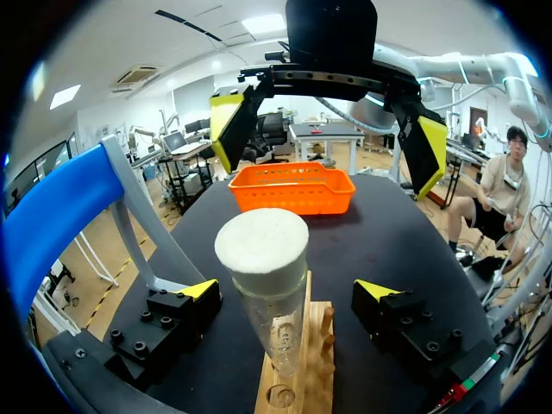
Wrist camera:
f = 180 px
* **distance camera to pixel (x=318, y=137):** 1.53 metres
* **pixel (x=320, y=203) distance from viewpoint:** 0.41 metres
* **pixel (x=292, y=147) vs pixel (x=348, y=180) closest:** pixel (x=348, y=180)
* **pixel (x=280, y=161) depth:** 3.08 metres
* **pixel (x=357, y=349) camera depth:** 0.17 metres
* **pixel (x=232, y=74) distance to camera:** 3.96 metres
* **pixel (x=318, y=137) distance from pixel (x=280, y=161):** 1.61 metres
